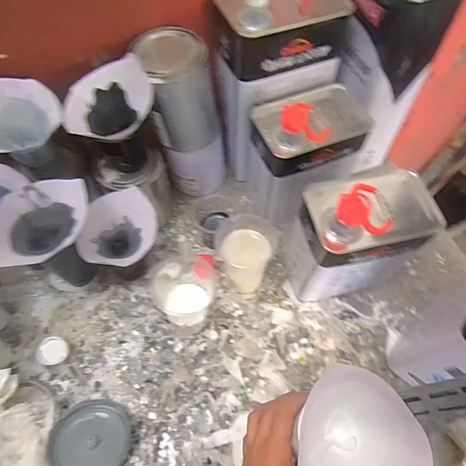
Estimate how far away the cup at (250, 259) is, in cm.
56.6
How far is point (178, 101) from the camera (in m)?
0.543
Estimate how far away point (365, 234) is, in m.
0.486
